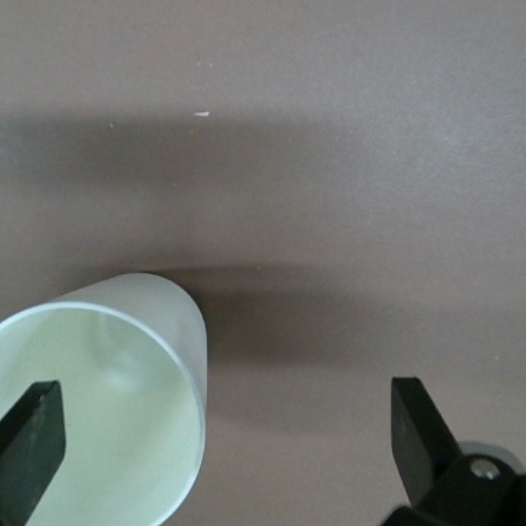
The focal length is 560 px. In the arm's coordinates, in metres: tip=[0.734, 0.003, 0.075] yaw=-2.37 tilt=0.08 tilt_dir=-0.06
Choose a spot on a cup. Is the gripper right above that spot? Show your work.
Cup: at (121, 341)
Going straight down, the gripper lands at: (246, 313)
Gap right in the image ≈ -0.055 m
Gap up in the image ≈ -0.012 m
Image right, in the arm's axes = (cos(yaw), sin(yaw)) = (cos(-2.37), sin(-2.37)) = (-0.717, -0.697)
Image up, in the arm's axes = (-sin(yaw), cos(yaw)) = (0.697, -0.717)
Move = gap right · image right + gap up · image up = -0.055 · (-0.717, -0.697) + (-0.012) · (0.697, -0.717) = (0.031, 0.047) m
Target = tip + move = (0.734, 0.003) + (0.031, 0.047) = (0.765, 0.050) m
Length of the move = √(0.031² + 0.047²) = 0.056 m
Lined up (within 0.02 m)? 0.056 ≥ 0.02, so no
